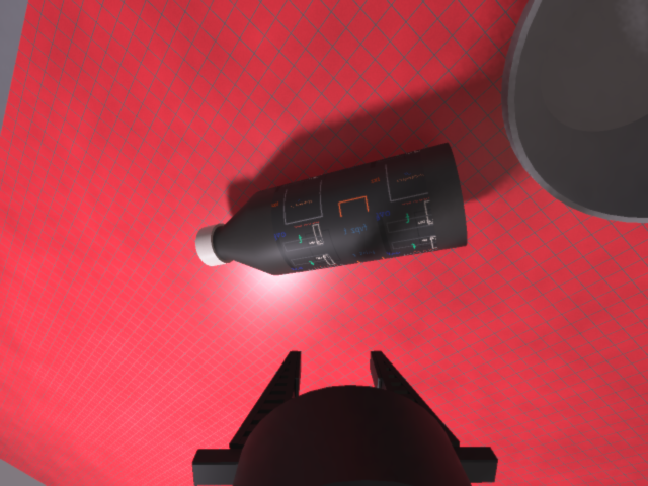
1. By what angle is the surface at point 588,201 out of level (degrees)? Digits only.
83
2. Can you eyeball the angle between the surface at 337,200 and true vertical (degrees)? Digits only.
49
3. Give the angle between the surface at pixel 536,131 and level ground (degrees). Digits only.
50
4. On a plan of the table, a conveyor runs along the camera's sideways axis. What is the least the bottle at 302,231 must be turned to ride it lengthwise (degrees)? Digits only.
18
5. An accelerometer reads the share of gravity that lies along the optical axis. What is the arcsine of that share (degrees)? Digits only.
60
